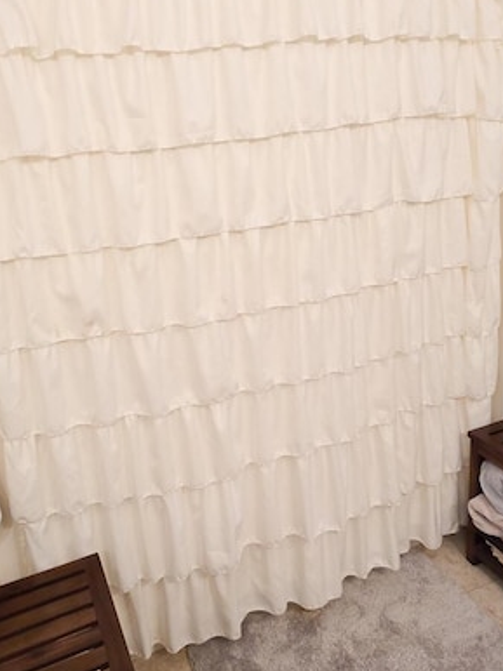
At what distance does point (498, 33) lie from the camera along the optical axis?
145cm

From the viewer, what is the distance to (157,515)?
5.05 feet

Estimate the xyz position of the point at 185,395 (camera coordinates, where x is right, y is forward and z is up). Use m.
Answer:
(-0.16, 1.44, -0.13)

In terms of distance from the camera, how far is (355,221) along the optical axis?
1.47 metres

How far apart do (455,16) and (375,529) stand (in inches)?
56.9

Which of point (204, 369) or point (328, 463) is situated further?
point (328, 463)

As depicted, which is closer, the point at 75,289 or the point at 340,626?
the point at 75,289

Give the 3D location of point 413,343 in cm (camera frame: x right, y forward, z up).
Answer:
(45, 166, -1)

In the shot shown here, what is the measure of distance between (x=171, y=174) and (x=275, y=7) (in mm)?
439

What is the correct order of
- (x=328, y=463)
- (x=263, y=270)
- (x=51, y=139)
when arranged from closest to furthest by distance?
(x=51, y=139) → (x=263, y=270) → (x=328, y=463)

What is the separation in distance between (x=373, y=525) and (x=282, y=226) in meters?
0.97

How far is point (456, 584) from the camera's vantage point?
1.89m

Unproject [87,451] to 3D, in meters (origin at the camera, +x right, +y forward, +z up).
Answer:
(-0.38, 1.41, -0.25)

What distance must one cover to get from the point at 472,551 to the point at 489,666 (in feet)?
1.16

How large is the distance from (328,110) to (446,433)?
104 centimetres

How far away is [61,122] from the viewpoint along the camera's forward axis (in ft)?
3.74

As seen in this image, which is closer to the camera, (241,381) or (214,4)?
(214,4)

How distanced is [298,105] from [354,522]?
3.93ft

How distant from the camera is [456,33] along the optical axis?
4.58 ft

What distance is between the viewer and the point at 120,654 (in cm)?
122

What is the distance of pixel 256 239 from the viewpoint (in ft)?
4.51

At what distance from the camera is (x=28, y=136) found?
1.11 m

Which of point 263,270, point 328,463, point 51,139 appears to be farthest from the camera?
point 328,463
